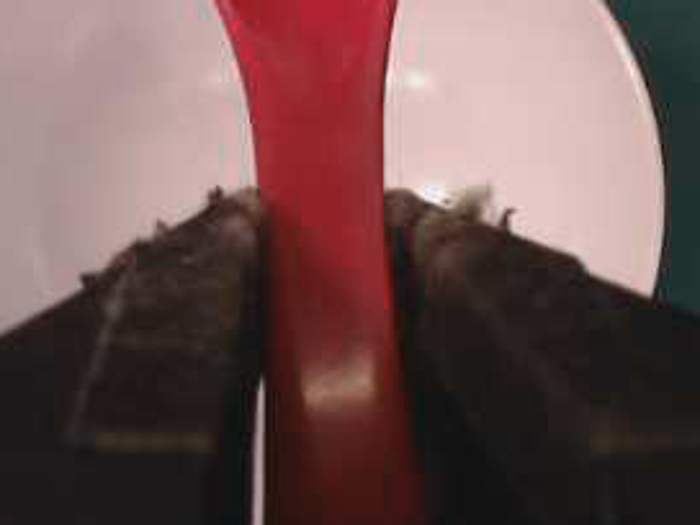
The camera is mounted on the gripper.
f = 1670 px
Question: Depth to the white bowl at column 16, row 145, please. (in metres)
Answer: 0.352

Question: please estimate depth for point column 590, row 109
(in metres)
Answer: 0.337

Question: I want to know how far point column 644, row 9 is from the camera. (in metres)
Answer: 0.402

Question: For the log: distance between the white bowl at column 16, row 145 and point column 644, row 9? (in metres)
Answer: 0.153

